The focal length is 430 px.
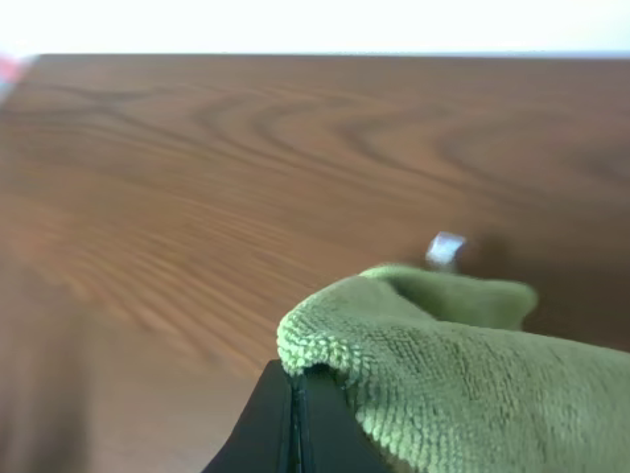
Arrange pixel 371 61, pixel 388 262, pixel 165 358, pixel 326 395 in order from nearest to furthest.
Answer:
1. pixel 326 395
2. pixel 388 262
3. pixel 165 358
4. pixel 371 61

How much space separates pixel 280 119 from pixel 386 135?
124 millimetres

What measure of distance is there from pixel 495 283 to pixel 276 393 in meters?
0.25

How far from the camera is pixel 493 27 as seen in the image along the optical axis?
39.6 centimetres

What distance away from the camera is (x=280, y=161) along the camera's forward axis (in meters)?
0.44

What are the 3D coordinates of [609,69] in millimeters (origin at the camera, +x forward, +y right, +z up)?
(357, 237, 135)

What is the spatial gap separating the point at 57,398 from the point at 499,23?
0.55 meters

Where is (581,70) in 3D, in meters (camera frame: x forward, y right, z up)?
(0.366, 0.221, 0.138)

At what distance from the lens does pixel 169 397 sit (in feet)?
1.19

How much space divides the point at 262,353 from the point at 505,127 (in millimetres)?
276

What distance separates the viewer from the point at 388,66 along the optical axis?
44.3cm

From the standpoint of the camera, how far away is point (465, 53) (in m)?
0.42

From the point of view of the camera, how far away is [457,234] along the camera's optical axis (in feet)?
1.11

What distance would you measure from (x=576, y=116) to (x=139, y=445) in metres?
0.45

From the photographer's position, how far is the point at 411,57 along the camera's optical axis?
0.44 meters

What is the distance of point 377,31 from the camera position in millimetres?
453

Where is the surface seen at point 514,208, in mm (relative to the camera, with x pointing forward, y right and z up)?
(332, 150, 22)

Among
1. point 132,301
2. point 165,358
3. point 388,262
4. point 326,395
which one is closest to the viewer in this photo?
point 326,395

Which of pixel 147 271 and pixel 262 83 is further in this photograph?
pixel 262 83

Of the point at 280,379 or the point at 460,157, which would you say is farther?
the point at 460,157

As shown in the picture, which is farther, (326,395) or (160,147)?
(160,147)

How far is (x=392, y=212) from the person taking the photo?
0.37m

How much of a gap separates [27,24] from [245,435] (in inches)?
38.02
